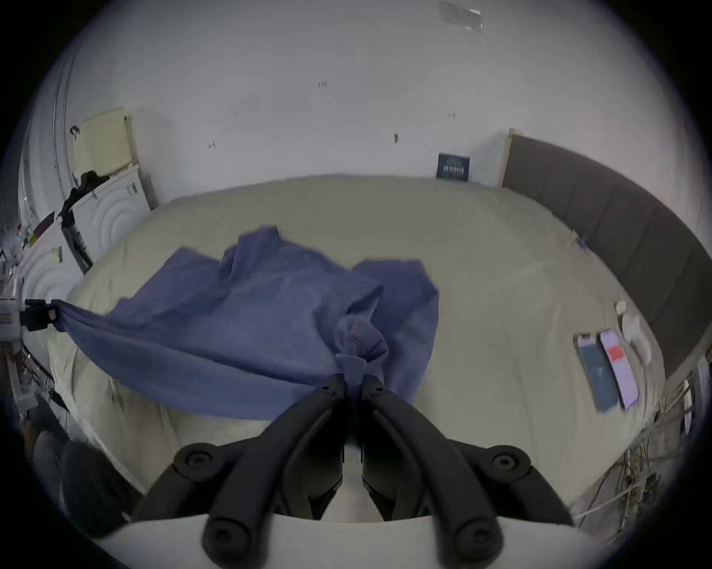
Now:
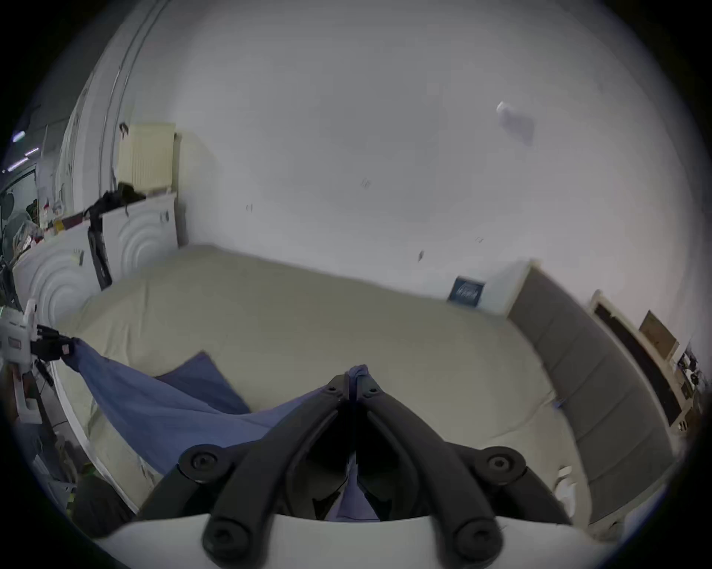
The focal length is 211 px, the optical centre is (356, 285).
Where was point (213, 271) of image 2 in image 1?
[189, 213]
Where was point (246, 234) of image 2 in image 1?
[215, 171]
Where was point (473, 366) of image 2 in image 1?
[482, 213]
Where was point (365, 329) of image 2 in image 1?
[356, 200]
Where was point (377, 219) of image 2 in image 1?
[343, 111]
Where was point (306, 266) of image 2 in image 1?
[282, 179]
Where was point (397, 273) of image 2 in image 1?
[377, 160]
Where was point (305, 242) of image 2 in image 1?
[276, 155]
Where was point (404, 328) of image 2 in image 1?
[397, 195]
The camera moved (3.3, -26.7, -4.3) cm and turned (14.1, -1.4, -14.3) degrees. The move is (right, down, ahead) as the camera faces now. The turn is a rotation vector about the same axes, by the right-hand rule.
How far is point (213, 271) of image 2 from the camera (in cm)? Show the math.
Same point in image 1: (189, 213)
Lens distortion: too large to triangulate
Estimated depth: about 94.8 cm
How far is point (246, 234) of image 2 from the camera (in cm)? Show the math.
Same point in image 1: (215, 171)
Lens distortion: too large to triangulate
Estimated depth: about 109.0 cm
